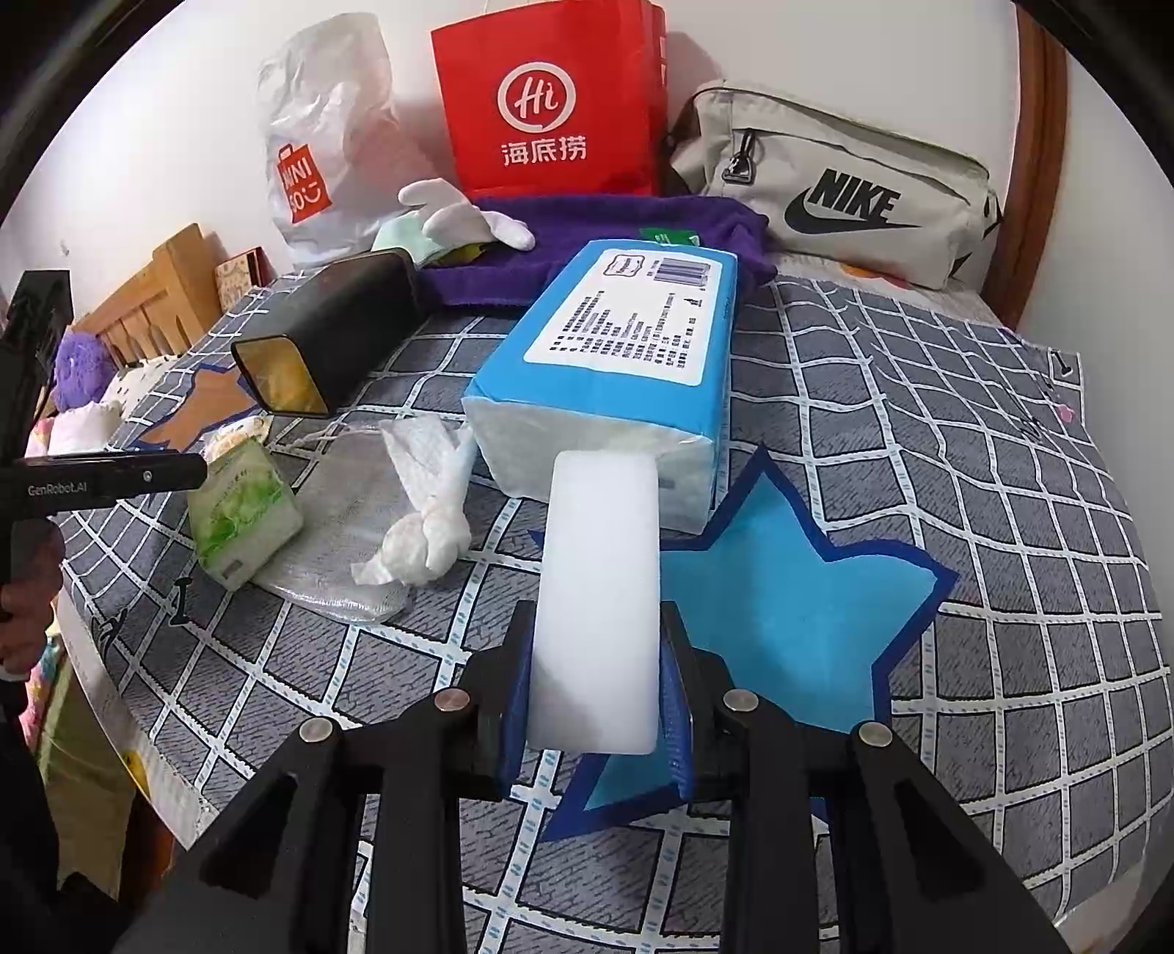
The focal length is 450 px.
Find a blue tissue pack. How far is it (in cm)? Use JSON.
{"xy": [617, 359], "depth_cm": 15.3}
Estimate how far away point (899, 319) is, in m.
0.291
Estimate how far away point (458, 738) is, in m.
0.071
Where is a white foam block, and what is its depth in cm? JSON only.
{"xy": [596, 627], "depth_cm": 8.6}
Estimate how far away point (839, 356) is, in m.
0.234
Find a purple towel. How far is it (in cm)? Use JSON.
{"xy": [507, 276], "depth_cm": 26.7}
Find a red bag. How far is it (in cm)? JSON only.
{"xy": [564, 120], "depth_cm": 33.9}
